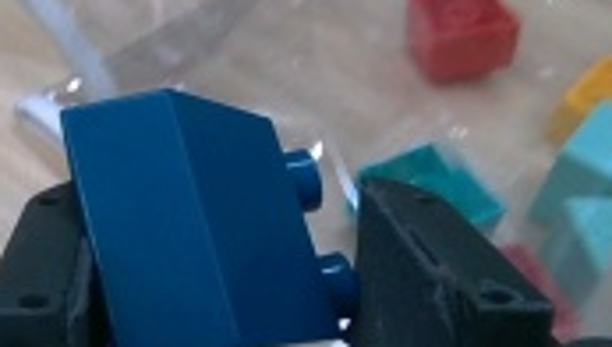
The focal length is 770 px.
Which is closest to the camera between the blue brick at (199, 242) and point (468, 15)? the blue brick at (199, 242)
Work out how far point (412, 93) is from the camera's viewpoint. No need to be exact. 30cm
Work out how far point (412, 115) is from the camera's viewpoint. No need to be exact. 29cm
